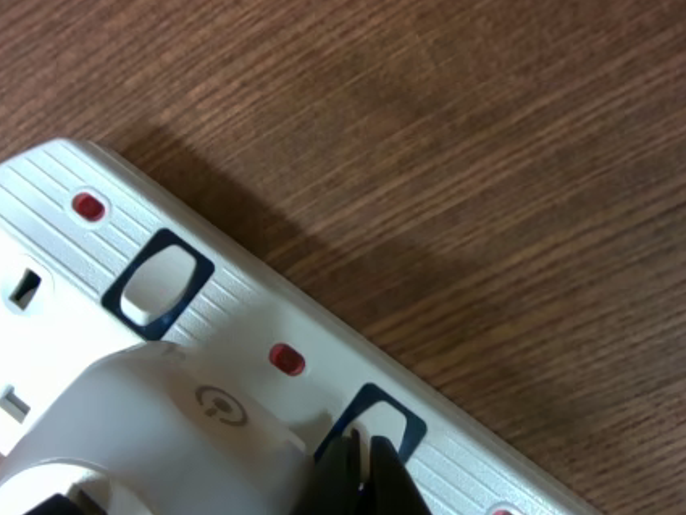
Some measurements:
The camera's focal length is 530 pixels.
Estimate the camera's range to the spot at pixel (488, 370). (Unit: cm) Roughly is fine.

12 centimetres.

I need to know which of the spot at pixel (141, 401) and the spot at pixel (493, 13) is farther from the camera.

The spot at pixel (493, 13).

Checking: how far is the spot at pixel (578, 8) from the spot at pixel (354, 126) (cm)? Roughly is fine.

6 centimetres.

